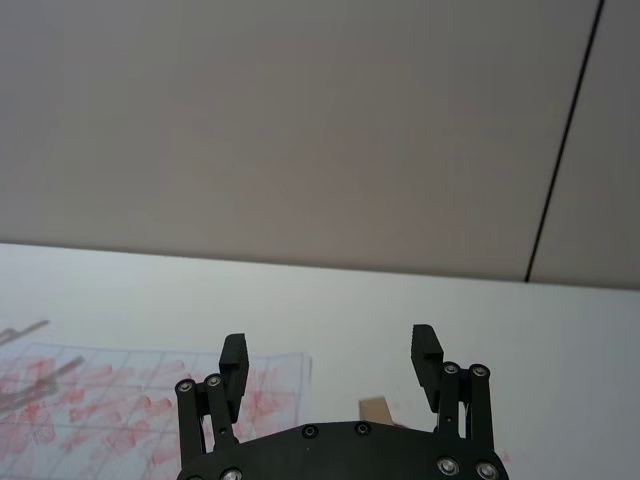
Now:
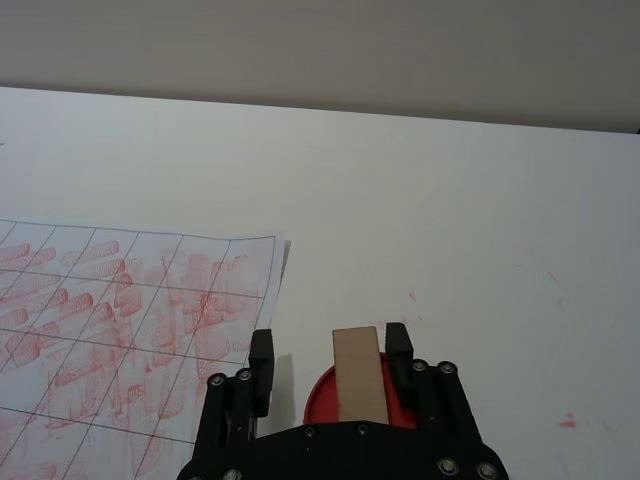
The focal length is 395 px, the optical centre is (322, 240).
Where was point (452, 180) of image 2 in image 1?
[413, 313]
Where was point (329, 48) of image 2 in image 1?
[325, 229]
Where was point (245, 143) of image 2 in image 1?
[268, 291]
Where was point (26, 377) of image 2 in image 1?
[128, 460]
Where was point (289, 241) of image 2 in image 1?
[312, 357]
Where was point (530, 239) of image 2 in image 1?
[468, 348]
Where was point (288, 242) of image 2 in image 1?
[311, 358]
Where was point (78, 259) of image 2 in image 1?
[153, 374]
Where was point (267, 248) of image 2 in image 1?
[296, 361]
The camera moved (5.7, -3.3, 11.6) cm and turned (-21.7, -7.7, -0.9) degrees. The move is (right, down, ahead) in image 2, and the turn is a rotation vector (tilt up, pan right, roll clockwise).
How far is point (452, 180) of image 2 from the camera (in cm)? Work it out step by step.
Same point in image 1: (413, 313)
Lens distortion: small
Without the rotation = (413, 313) rotated by (21.7, 7.7, 0.9) degrees = (472, 163)
Shift in x = 472 - 452 = 20 px
Pixels from centre = 472 - 322 = 150 px
Depth = (focal length * move right - pixels from centre * move ahead) / shift = (395 * 5.7 - 150 * 11.6) / 20 = (2251.5 - 1740) / 20 = 511.5 / 20 = 25.6 cm
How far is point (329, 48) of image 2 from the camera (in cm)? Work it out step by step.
Same point in image 1: (325, 229)
Lens distortion: small
Without the rotation = (325, 229) rotated by (21.7, 7.7, 0.9) degrees = (383, 69)
Shift in x = 383 - 329 = 54 px
Pixels from centre = 383 - 322 = 61 px
Depth = (focal length * move right - pixels from centre * move ahead) / shift = (395 * 5.7 - 61 * 11.6) / 54 = (2251.5 - 707.6) / 54 = 1543.9 / 54 = 28.6 cm
